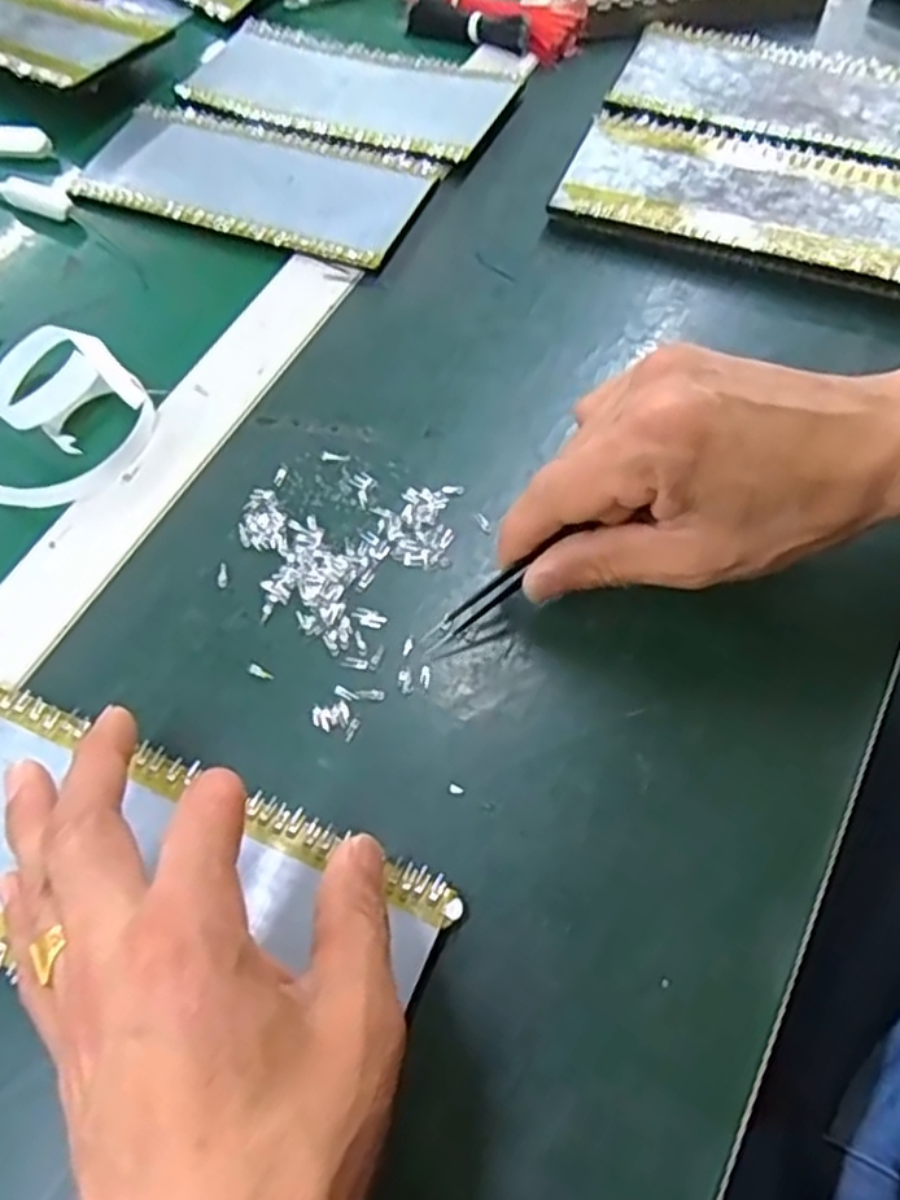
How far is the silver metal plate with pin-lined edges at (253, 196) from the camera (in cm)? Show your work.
Edge pixels: (104, 145), (408, 223)
Real size ≈ 17.5 cm
Size in pixels = √((408 − 104)² + (223 − 145)²) = 314 px
Focal length ≈ 870 px
Distance = focal length × real size ÷ size in pixels = 870 × 17.5 ÷ 314 = 48.5 cm
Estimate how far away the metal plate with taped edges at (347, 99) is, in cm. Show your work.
Edge pixels: (203, 62), (492, 128)
Real size ≈ 17.9 cm
Size in pixels = √((492 − 203)² + (128 − 62)²) = 296 px
Distance = focal length × real size ÷ size in pixels = 870 × 17.9 ÷ 296 = 52.6 cm
